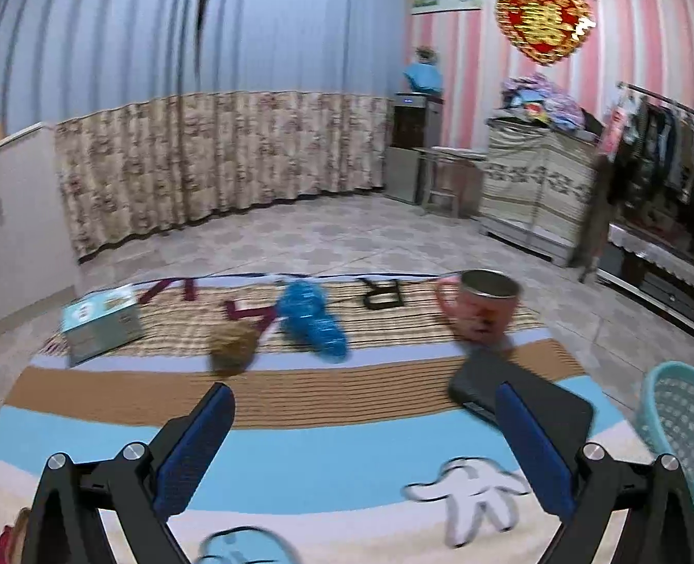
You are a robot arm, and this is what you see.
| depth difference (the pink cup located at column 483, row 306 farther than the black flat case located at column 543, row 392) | 63 mm. |
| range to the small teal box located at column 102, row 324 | 295 mm. |
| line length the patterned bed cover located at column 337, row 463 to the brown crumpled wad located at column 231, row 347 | 147 mm. |
